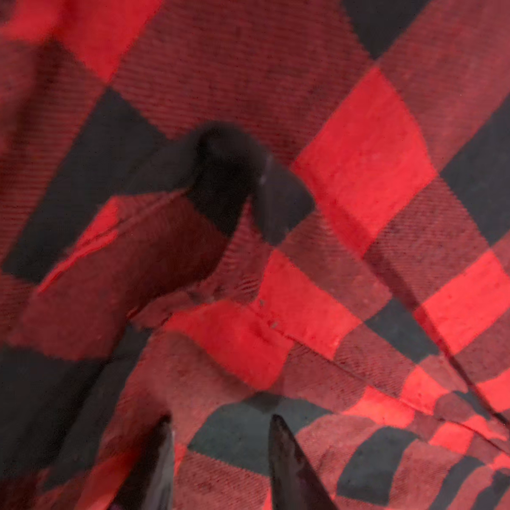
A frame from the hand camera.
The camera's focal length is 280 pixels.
Q: If the gripper were to line up with the plaid cloth located at <323, 225>, would it shift left or right?
A: right
Q: how far forward along the approach axis is the plaid cloth located at <323, 225> relative to the finger tips
Use m. Leave out the unit.
A: 0.010
